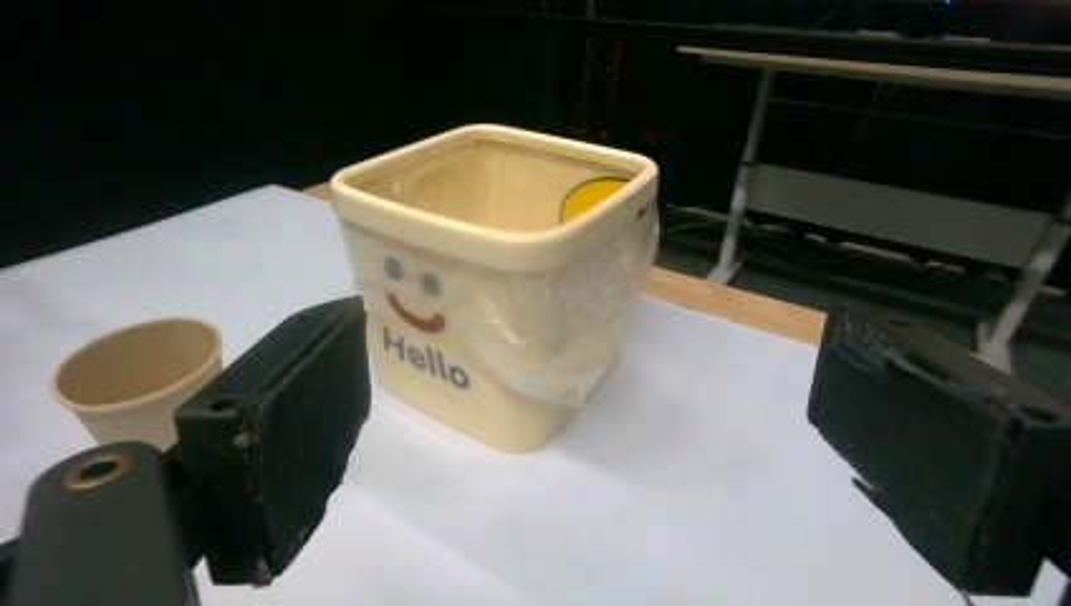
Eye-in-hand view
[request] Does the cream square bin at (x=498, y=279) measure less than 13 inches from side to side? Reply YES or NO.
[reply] YES
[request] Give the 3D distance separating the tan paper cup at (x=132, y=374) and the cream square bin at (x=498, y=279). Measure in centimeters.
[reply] About 21.0 centimeters.
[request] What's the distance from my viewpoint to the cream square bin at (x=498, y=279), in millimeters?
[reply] Approximately 265 millimeters.
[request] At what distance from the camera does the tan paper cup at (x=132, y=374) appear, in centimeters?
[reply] Its depth is about 29.6 centimeters.
